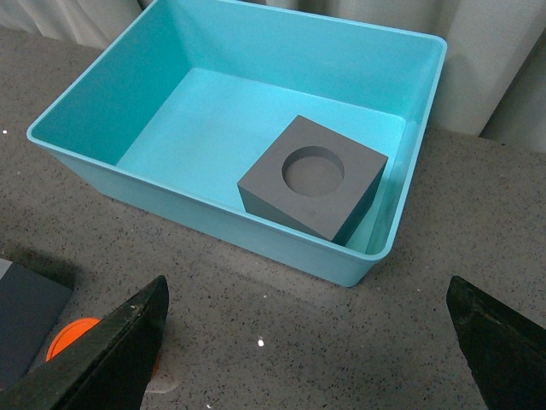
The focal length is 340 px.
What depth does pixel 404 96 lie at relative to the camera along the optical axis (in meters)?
0.379

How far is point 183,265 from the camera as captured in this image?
333 mm

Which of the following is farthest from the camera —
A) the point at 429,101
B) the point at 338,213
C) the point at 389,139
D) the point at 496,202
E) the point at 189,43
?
the point at 189,43

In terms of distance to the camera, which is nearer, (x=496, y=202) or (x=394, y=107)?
(x=496, y=202)

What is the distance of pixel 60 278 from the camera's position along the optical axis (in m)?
0.337

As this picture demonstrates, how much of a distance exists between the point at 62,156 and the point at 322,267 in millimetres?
246

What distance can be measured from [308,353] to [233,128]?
0.266m

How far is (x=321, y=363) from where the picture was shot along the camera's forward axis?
11.04 inches

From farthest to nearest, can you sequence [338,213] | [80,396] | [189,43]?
[189,43] → [338,213] → [80,396]

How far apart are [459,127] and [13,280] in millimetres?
460

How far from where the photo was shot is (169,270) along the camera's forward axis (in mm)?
331

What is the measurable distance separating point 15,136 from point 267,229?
401mm

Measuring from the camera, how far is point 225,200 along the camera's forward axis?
0.363 metres

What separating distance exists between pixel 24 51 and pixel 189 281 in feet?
1.610

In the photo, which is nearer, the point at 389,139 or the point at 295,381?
the point at 295,381

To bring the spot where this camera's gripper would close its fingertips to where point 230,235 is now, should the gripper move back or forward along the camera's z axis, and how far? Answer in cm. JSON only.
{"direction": "forward", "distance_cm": 20.3}

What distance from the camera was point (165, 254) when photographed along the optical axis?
1.117ft

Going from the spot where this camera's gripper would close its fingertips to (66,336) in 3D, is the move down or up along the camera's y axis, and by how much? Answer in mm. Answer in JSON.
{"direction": "down", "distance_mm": 65}

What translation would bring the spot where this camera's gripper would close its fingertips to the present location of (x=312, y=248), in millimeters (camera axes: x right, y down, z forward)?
(20, 6, 143)

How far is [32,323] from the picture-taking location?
0.957ft

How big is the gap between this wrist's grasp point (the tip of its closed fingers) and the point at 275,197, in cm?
17.0

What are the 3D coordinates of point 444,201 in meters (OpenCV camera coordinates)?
(0.176, -0.008, 0.347)

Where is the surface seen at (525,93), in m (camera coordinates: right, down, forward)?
(0.264, -0.121, 0.351)

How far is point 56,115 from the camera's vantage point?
1.025ft

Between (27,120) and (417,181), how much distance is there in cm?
50.0

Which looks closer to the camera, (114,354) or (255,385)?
(114,354)

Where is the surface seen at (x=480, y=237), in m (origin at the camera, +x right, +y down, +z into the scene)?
(0.199, 0.028, 0.324)
